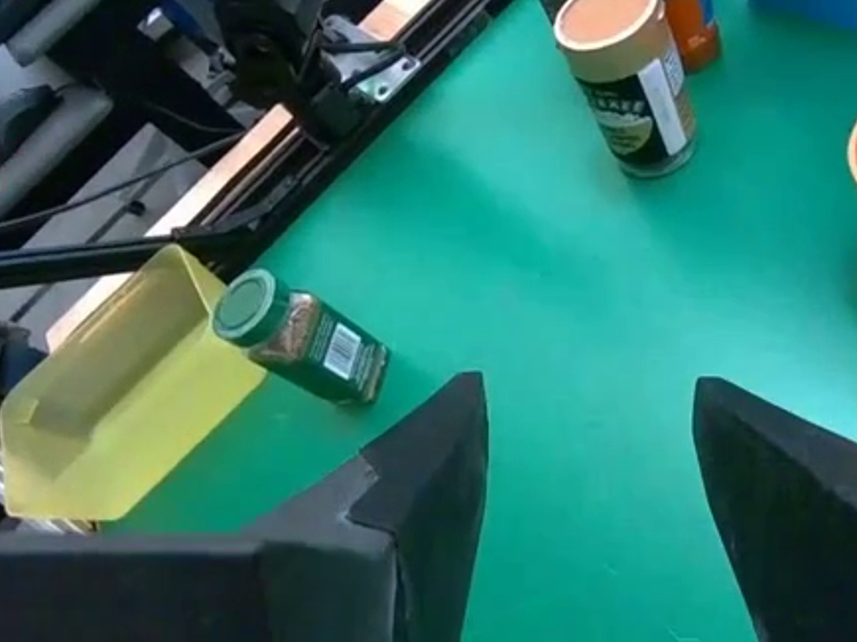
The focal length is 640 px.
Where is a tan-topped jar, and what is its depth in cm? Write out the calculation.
Position in the image: (627, 73)
Endpoints: (586, 99), (678, 53)
Size in pixels = sqrt((678 - 586)^2 + (99 - 53)^2) = 103 px
Real size ≈ 5.6 cm
Distance = focal length * real size / size in pixels = 640 * 5.6 / 103 = 34.8 cm
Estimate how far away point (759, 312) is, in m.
0.343
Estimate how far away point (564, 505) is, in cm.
33.5
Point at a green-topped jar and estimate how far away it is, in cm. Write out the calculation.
Position in the image: (298, 335)
Endpoints: (222, 297), (381, 380)
Size in pixels = sqrt((381 - 222)^2 + (380 - 297)^2) = 179 px
Real size ≈ 11.1 cm
Distance = focal length * real size / size in pixels = 640 * 11.1 / 179 = 39.7 cm
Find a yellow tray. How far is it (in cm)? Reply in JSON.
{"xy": [111, 396], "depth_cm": 52.5}
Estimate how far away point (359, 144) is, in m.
0.560
